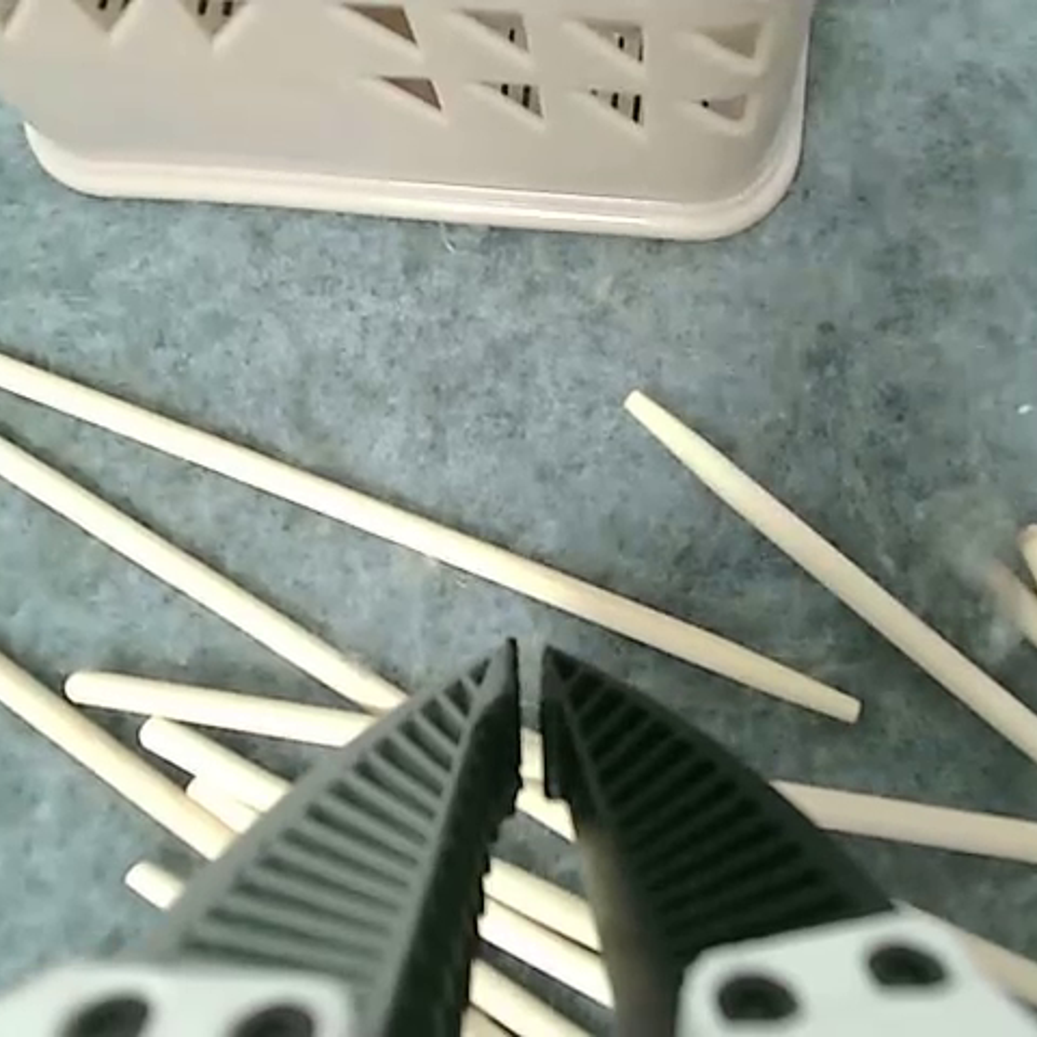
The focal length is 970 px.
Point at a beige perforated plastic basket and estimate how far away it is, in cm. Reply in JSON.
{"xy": [418, 130], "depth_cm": 16.0}
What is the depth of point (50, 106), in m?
0.16
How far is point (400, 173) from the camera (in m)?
0.17
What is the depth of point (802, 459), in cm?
16.9
